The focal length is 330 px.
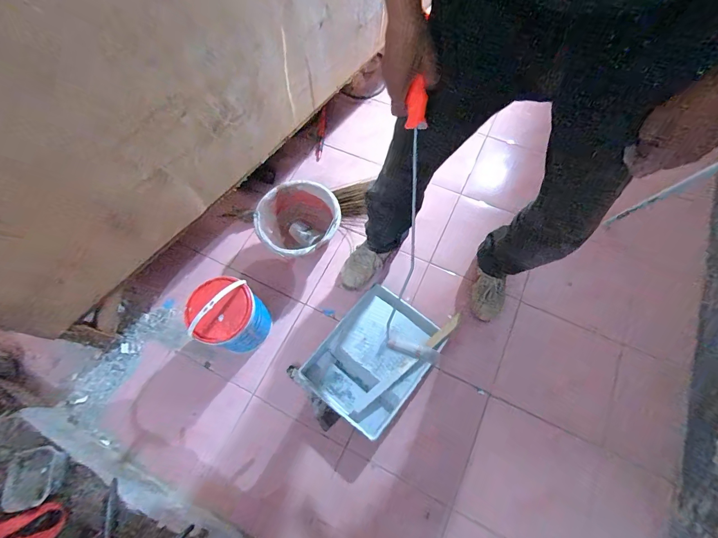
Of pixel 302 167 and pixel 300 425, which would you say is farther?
pixel 302 167

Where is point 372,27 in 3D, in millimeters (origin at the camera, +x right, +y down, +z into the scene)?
(43, -775, 1055)

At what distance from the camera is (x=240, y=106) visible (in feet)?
2.692

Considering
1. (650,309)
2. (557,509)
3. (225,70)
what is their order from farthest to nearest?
(650,309) → (557,509) → (225,70)

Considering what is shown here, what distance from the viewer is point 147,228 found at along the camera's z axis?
2.644 ft

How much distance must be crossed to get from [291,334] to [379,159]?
812 mm

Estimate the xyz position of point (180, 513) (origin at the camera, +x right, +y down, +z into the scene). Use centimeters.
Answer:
(-40.9, 55.9, 75.4)

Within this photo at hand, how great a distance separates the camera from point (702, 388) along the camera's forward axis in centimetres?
85.8

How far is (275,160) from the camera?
1208 mm

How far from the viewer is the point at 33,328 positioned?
0.732 metres

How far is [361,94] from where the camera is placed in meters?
1.395

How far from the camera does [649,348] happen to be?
0.988 metres

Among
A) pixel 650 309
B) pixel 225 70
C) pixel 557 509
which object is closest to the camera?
pixel 225 70

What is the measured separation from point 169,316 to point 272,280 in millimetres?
327

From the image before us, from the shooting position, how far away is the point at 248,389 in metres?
0.934

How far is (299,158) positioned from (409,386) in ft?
2.928

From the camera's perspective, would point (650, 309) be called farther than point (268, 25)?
Yes

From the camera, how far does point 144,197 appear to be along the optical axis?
29.28 inches

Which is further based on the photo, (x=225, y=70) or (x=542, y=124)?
(x=542, y=124)

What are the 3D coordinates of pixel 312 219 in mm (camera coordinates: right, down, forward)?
(-160, -170, 1123)

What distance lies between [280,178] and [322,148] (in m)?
0.210

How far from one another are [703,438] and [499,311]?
0.534 meters

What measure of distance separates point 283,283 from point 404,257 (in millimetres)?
404
